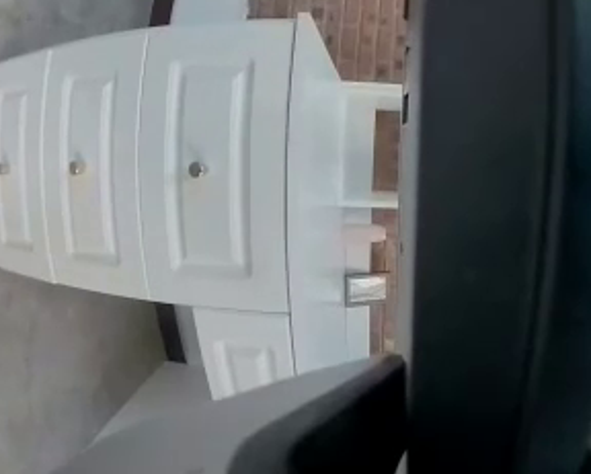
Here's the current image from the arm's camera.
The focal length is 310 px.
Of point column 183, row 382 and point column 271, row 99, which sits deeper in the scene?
Given point column 183, row 382 and point column 271, row 99, the farther one from the lens is point column 183, row 382.
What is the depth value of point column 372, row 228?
Looking through the camera, point column 372, row 228 is about 84.6 centimetres away.
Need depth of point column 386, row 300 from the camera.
The distance from the camera to point column 386, row 300 is 110.7 centimetres.
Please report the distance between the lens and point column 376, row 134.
In this image, the depth of point column 376, row 134 is roughly 95.5 centimetres.
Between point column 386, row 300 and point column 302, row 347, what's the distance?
The segment joining point column 386, row 300 and point column 302, row 347 has a length of 72.7 centimetres.
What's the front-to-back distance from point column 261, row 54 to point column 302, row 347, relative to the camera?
Point column 302, row 347 sits deeper in the scene than point column 261, row 54, by 8.7 centimetres.
